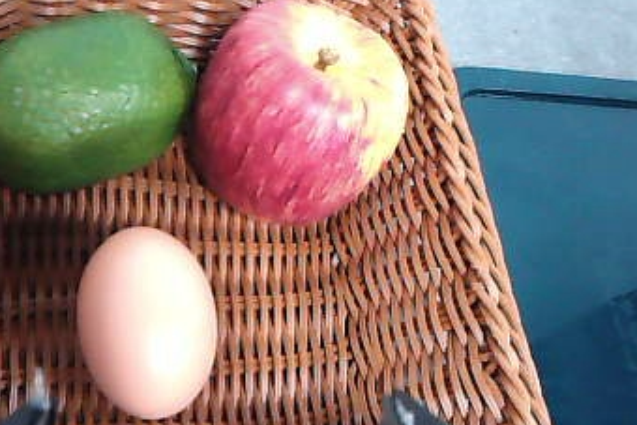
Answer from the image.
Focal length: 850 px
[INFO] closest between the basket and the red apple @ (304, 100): The red apple.
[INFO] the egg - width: 0.042 m.
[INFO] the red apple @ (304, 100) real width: 0.066 m.
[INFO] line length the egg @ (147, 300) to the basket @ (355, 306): 0.094 m.
